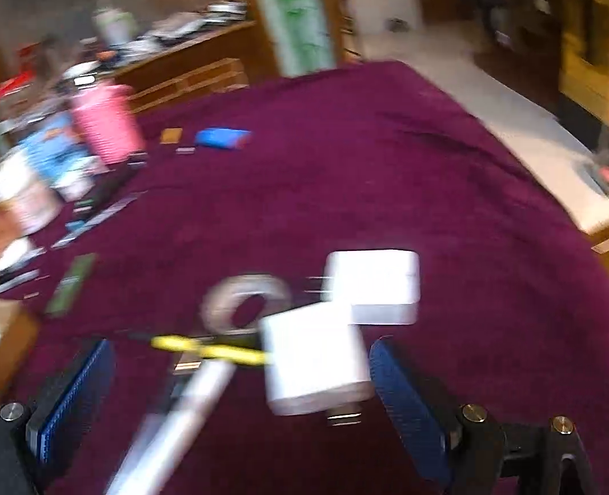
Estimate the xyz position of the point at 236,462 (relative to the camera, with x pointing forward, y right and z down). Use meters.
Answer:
(0.169, -0.033, 0.122)

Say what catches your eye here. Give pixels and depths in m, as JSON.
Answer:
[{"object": "bench", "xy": [361, 167], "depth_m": 0.359}]

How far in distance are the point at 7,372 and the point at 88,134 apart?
0.43 m

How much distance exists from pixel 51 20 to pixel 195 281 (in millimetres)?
1518

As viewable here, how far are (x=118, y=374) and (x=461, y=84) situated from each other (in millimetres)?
2785

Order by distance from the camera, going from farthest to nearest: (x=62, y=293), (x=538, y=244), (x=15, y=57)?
1. (x=15, y=57)
2. (x=62, y=293)
3. (x=538, y=244)

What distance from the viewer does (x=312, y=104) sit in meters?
0.51

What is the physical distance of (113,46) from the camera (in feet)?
3.43

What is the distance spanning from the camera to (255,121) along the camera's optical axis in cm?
51.0

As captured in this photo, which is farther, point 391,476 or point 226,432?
point 226,432

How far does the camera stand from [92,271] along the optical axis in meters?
0.32

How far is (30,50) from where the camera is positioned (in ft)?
3.05

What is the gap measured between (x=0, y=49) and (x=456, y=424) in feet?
6.33

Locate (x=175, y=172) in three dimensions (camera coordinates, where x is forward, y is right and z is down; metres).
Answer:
(0.446, -0.174, -0.103)

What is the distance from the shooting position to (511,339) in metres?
0.19

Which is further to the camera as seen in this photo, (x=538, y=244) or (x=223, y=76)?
(x=223, y=76)

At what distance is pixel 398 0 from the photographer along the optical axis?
3.59m

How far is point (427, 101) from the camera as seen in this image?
438 mm
